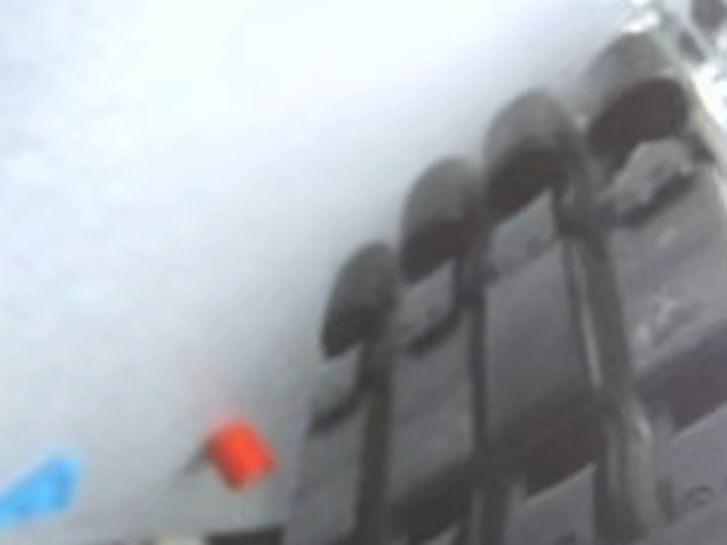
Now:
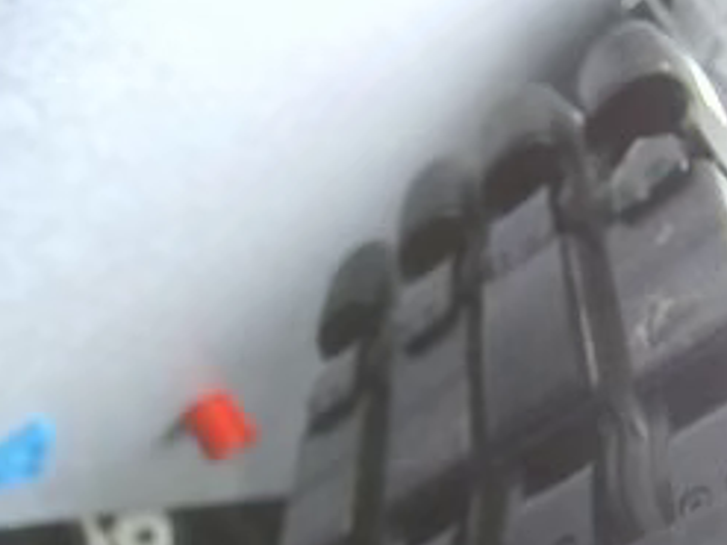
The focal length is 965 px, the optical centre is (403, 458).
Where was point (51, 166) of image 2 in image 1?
[70, 215]
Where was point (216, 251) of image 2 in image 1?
[231, 288]
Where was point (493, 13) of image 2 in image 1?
[491, 54]
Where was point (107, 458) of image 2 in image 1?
[131, 486]
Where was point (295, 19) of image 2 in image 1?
[298, 70]
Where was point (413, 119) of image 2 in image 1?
[418, 156]
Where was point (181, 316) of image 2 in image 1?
[198, 350]
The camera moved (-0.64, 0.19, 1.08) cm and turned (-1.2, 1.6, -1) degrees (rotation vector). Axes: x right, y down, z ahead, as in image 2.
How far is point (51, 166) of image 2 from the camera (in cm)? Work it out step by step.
Same point in image 1: (70, 215)
Lens distortion: small
With the camera's turn undone = (70, 215) rotated by (1.2, -1.6, 1) degrees = (42, 185)
Parallax in y = 185 - 166 = 19 px
Pixels from centre = 185 - 458 = -273 px
Depth = (focal length × move down - pixels from centre × move ahead) / parallax = (965 × 0.19 - (-273) × 1.08) / 19 = (183.35 - (-294.84)) / 19 = 478.19 / 19 = 25.2 cm
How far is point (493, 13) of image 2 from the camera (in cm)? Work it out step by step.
Same point in image 1: (491, 54)
Lens distortion: small
With the camera's turn undone = (491, 54) rotated by (1.2, -1.6, 1) degrees = (472, 32)
Parallax in x = 472 - 493 = -21 px
Pixels from centre = 472 - 403 = 69 px
Depth = (focal length × move right - pixels from centre × move ahead) / parallax = (965 × (-0.64) - 69 × 1.08) / (-21) = (-617.6 - 74.52) / (-21) = -692.12 / (-21) = 33.0 cm
